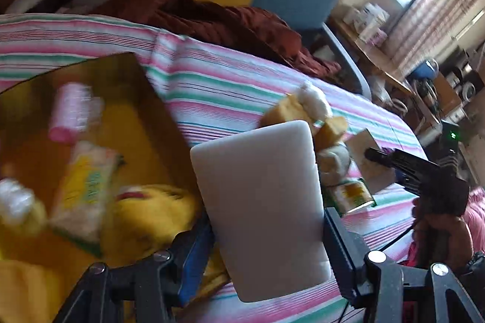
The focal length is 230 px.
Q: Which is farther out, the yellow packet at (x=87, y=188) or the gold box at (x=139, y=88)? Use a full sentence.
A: From the camera's viewpoint, the farther of the yellow packet at (x=87, y=188) and the gold box at (x=139, y=88) is the gold box.
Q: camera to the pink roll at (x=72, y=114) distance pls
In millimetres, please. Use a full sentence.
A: From the lens, the pink roll at (x=72, y=114) is about 179mm away.
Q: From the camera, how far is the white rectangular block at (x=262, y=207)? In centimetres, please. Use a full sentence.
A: The range from the camera to the white rectangular block at (x=262, y=207) is 10.3cm.
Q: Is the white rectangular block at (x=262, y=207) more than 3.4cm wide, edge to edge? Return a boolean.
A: true
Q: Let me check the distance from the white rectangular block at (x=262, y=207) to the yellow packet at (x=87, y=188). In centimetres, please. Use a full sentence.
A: Between the white rectangular block at (x=262, y=207) and the yellow packet at (x=87, y=188), the distance is 17.4cm.
